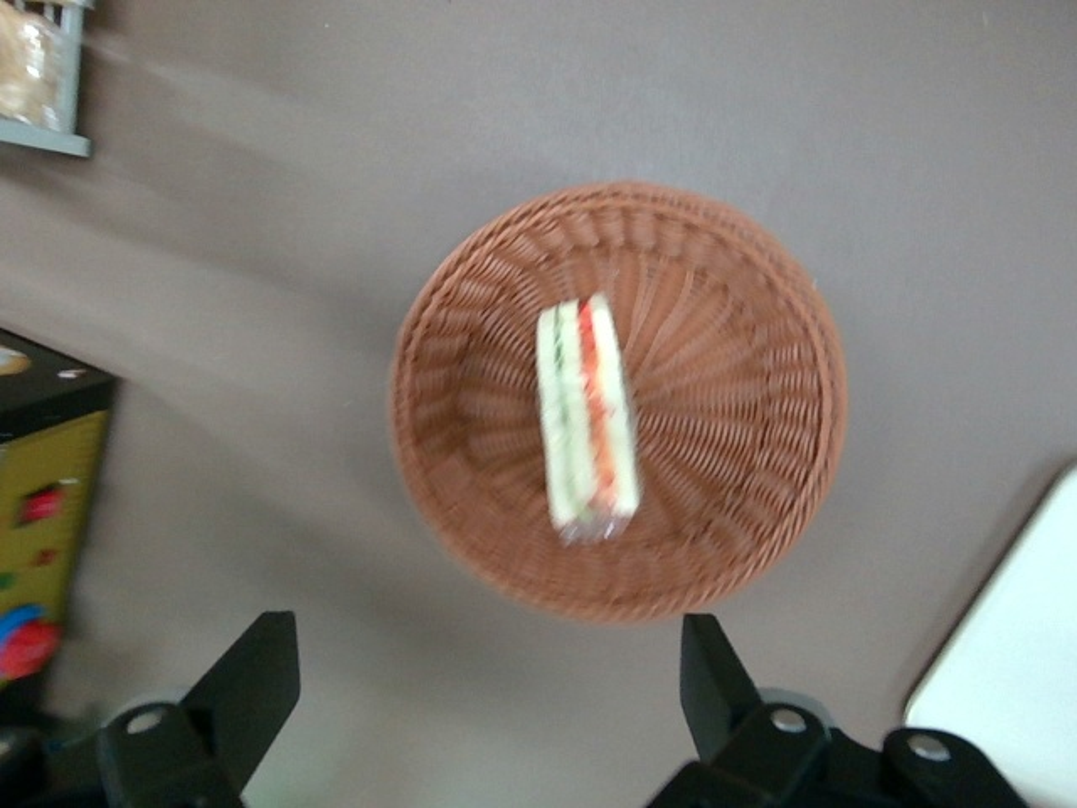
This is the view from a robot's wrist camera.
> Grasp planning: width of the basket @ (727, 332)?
28.9 cm
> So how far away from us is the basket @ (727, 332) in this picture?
44.3 cm
